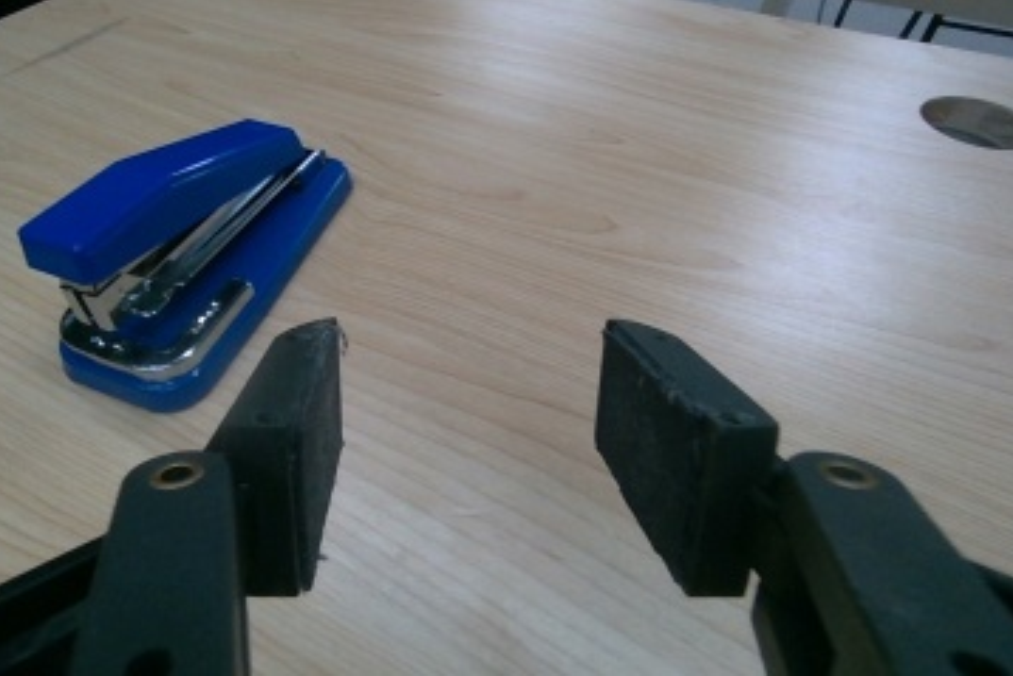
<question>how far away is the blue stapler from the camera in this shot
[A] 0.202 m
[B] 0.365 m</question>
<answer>A</answer>
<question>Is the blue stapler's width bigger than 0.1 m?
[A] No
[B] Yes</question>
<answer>A</answer>
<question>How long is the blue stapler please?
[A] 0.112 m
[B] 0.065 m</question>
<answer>A</answer>
